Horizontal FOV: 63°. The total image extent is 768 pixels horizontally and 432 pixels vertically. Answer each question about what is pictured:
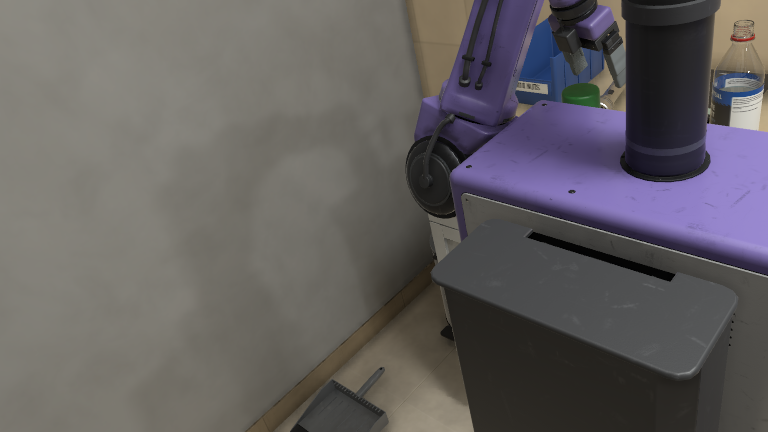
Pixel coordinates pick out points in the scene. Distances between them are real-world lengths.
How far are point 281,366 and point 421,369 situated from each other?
1.506 feet

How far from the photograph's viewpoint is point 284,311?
1.91 meters

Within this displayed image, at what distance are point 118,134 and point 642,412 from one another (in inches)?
50.98

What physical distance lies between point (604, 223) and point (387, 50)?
1.56 meters

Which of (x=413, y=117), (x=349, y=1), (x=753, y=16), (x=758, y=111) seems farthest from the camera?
(x=413, y=117)

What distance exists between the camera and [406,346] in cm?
217.1

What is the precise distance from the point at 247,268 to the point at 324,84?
0.57 meters

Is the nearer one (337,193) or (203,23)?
(203,23)

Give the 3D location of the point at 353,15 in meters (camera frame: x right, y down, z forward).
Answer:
(-0.088, -0.579, 1.815)

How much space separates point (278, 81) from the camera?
1682 mm

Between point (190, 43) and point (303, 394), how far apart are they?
3.799 feet

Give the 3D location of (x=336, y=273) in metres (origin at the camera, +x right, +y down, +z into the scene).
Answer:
(-0.154, 0.186, 2.032)

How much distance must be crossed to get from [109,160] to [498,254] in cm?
116.4

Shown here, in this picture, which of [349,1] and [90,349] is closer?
[90,349]

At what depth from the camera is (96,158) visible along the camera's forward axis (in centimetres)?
138.3

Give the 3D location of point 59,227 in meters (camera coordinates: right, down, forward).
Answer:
(-0.703, 0.025, 1.362)

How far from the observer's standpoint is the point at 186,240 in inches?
62.93

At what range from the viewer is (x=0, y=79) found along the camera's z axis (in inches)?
47.72

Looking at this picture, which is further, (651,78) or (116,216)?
(116,216)

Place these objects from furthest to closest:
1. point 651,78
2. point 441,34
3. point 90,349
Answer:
1. point 441,34
2. point 90,349
3. point 651,78

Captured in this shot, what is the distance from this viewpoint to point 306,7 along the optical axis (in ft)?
5.54

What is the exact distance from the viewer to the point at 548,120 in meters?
0.63

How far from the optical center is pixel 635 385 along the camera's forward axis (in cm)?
39.3
